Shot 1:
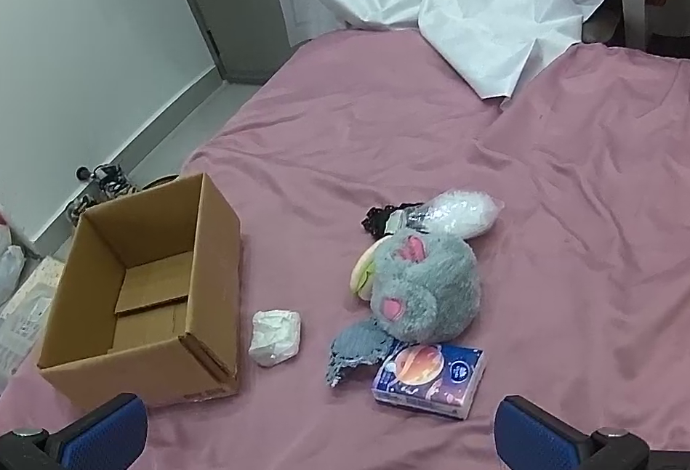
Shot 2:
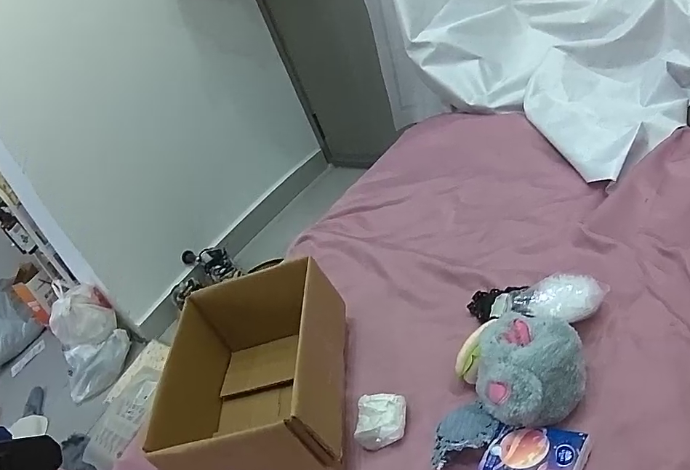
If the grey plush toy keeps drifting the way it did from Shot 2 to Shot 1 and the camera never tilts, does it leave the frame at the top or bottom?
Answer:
top
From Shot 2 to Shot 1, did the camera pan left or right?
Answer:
right
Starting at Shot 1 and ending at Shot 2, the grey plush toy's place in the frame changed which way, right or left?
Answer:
right
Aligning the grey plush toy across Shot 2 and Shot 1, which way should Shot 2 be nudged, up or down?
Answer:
up
